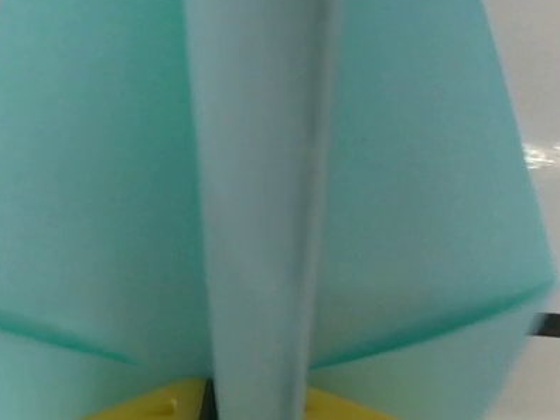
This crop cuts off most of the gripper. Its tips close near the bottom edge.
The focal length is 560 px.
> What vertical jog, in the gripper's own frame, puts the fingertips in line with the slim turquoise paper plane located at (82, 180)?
up by 3.6 centimetres
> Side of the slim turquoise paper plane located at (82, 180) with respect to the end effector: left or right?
left
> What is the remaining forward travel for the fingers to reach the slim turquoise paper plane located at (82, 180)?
1.1 centimetres
